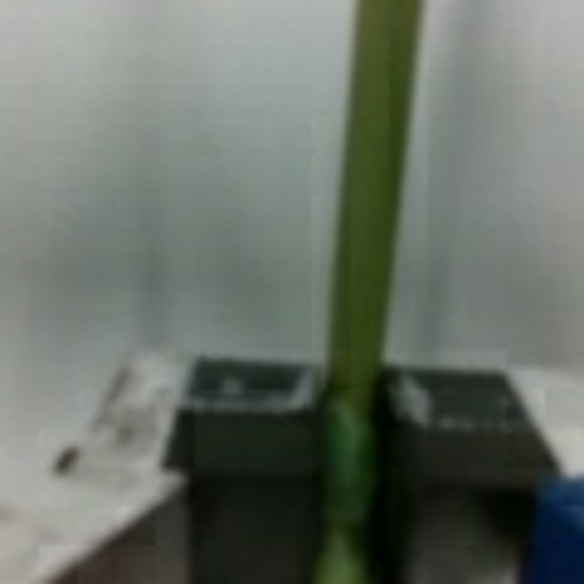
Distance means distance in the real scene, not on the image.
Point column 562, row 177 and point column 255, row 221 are 5.3 inches apart.
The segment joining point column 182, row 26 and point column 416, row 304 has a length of 6.1 inches.
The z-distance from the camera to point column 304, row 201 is 12.7 inches.
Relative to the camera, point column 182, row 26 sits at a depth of 12.3 inches.
